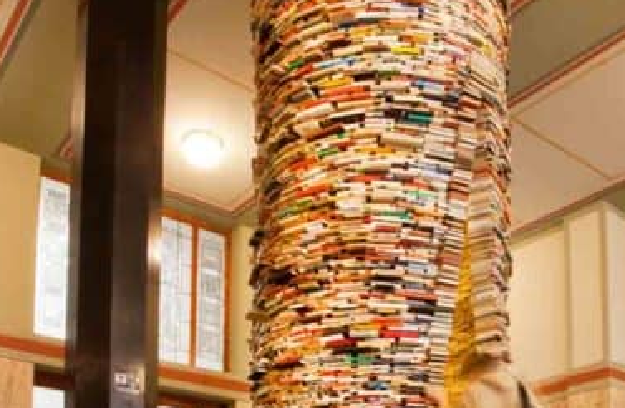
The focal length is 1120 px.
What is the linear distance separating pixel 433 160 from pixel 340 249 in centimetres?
79

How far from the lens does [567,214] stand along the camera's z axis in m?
13.5

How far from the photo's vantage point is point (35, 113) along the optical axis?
37.6 ft

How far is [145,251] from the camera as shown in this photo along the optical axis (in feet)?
25.0

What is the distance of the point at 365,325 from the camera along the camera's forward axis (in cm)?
635

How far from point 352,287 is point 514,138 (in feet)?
19.3

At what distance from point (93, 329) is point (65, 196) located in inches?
230

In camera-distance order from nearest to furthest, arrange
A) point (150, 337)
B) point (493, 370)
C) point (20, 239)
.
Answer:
point (493, 370)
point (150, 337)
point (20, 239)

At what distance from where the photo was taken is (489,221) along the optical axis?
693 cm

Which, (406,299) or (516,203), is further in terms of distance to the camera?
(516,203)

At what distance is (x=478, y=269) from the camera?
22.6ft

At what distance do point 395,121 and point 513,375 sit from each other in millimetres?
1693

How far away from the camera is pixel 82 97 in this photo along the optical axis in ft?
26.0

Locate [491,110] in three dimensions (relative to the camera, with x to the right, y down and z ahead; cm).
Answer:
(115, -60, 719)

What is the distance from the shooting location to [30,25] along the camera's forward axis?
9.84m

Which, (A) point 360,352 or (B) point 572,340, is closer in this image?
(A) point 360,352

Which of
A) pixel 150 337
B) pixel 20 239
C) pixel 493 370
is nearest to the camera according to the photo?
pixel 493 370

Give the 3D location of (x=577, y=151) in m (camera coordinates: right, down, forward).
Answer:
(2.91, -0.57, 12.18)

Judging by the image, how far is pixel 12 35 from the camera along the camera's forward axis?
396 inches

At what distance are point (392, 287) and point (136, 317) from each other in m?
1.92

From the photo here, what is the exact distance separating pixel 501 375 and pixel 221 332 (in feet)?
27.1

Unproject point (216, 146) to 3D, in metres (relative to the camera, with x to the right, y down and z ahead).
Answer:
(-1.03, -0.61, 12.12)

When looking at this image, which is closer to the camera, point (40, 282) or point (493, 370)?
point (493, 370)
